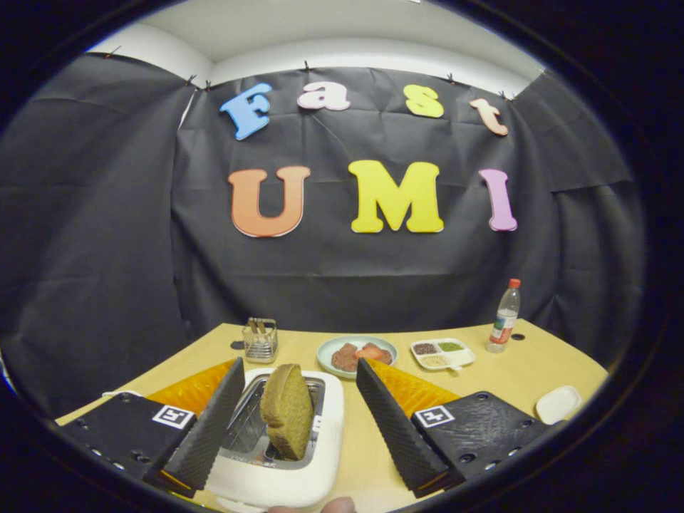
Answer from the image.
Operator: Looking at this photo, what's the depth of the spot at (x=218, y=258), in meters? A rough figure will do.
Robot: Approximately 0.79m.
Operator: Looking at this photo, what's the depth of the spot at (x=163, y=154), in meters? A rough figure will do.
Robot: Approximately 0.62m.
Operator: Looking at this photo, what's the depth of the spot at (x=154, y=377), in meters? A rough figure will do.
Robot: Approximately 0.32m.
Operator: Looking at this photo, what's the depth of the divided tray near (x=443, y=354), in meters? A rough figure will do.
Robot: Approximately 0.49m.
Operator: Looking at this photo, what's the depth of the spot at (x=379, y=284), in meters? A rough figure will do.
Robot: Approximately 0.82m.
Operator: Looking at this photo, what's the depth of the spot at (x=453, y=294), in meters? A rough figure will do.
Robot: Approximately 0.82m.
